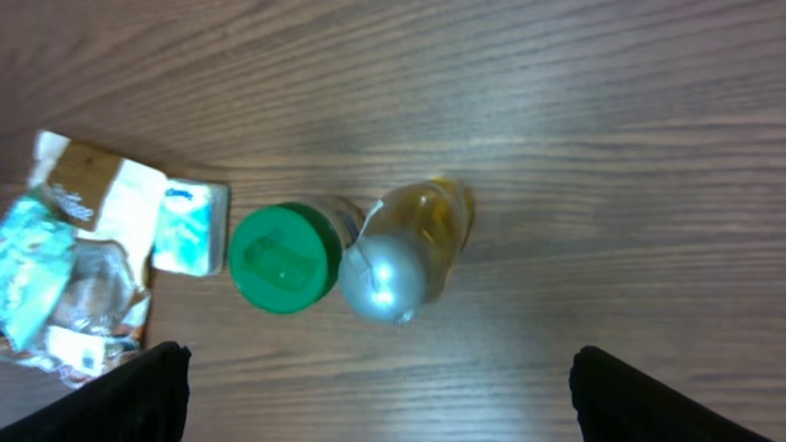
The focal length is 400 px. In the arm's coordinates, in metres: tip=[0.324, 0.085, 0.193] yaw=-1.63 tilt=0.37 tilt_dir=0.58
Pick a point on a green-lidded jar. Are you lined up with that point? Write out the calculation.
Green-lidded jar: pixel (292, 237)
Spot straight below the gripper: (417, 305)
Offset right in the image: about -0.087 m
Offset up in the image: about 0.006 m
Image right, in the arm's axes = (cos(yaw), sin(yaw)) = (cos(-1.63), sin(-1.63)) = (-0.059, -0.998)
Image up, in the arm's axes = (-sin(yaw), cos(yaw)) = (0.998, -0.059)
Move = offset right * image right + offset up * image up = -0.087 * (-0.059, -0.998) + 0.006 * (0.998, -0.059) = (0.011, 0.086) m
Goal = tip + move = (0.324, 0.085) + (0.011, 0.086) = (0.335, 0.171) m
Distance to move = sqrt(0.011^2 + 0.086^2) = 0.087 m
Lined up (within 0.02 m)? 0.087 >= 0.02, so no
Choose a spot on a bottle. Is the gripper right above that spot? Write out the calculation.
Bottle: pixel (397, 263)
Spot straight below the gripper: (417, 305)
Offset right in the image: about -0.007 m
Offset up in the image: about 0.016 m
Image right, in the arm's axes = (cos(yaw), sin(yaw)) = (cos(-1.63), sin(-1.63)) = (-0.059, -0.998)
Image up, in the arm's axes = (-sin(yaw), cos(yaw)) = (0.998, -0.059)
Move = offset right * image right + offset up * image up = -0.007 * (-0.059, -0.998) + 0.016 * (0.998, -0.059) = (0.016, 0.006) m
Goal = tip + move = (0.324, 0.085) + (0.016, 0.006) = (0.340, 0.091) m
Distance to move = sqrt(0.016^2 + 0.006^2) = 0.017 m
Lined up (within 0.02 m)? 0.017 < 0.02, so yes
